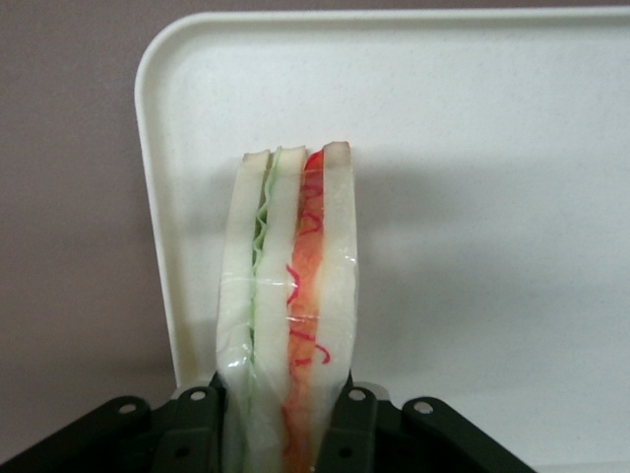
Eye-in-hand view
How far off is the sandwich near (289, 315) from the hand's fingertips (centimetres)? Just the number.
4.9
